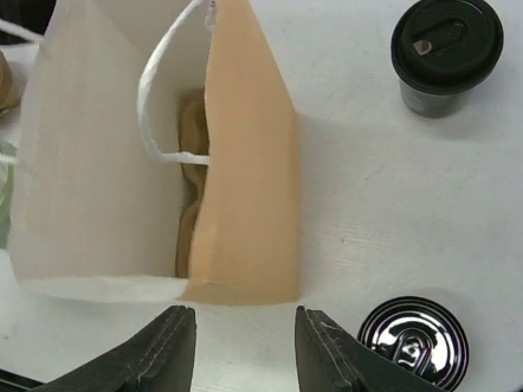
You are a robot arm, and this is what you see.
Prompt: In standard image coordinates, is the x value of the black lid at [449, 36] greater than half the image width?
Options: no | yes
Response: yes

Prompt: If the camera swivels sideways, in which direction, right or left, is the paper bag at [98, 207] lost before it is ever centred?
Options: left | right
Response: right

